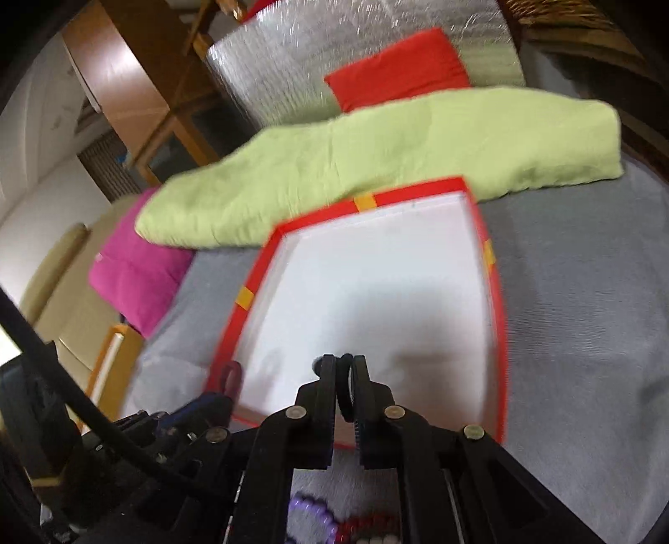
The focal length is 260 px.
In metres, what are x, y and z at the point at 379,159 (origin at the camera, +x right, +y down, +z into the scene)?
(0.051, -0.172, 0.290)

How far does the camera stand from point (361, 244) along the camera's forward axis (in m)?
0.283

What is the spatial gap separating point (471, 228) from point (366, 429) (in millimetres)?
220

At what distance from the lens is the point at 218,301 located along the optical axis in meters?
0.372

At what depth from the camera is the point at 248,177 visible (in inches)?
15.89

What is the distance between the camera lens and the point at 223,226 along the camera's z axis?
0.368 meters

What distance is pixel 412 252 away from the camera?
0.239 meters

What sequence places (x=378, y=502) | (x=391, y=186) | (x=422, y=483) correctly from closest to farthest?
(x=422, y=483), (x=378, y=502), (x=391, y=186)

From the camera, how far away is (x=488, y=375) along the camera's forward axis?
142 millimetres

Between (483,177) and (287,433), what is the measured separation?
0.969ft

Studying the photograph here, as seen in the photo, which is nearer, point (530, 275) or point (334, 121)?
point (530, 275)

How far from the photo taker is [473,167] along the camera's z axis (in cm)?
23.4

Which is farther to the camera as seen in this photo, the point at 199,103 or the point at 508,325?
the point at 199,103

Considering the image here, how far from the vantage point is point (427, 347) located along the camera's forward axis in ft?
0.577

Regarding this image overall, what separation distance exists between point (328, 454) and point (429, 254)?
0.204 metres

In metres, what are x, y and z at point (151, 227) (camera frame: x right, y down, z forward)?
(-0.389, -0.140, 0.415)

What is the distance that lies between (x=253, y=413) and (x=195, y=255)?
44.2 centimetres
